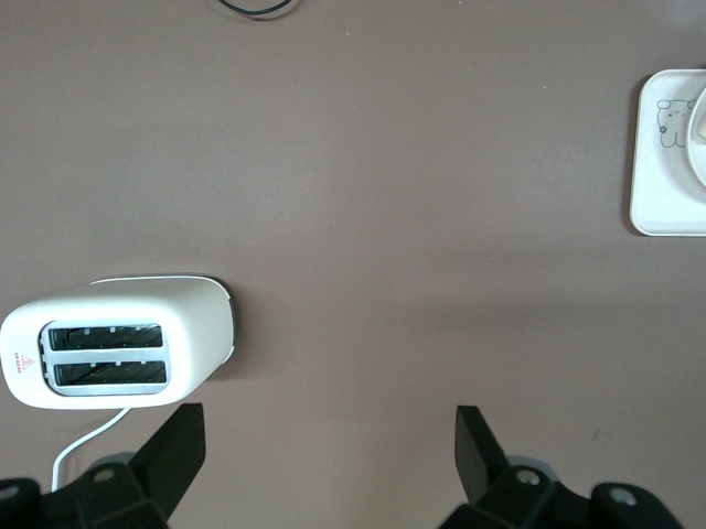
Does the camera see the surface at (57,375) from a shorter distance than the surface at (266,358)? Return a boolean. true
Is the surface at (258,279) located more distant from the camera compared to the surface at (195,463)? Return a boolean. true
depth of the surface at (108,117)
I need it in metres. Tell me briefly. I'd say 0.593 m.
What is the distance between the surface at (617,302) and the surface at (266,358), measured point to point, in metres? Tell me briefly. About 0.517 m apart.
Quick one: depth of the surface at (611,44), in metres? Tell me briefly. It's roughly 0.573 m from the lens.
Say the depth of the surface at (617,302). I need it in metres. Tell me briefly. Depth: 0.613 m.
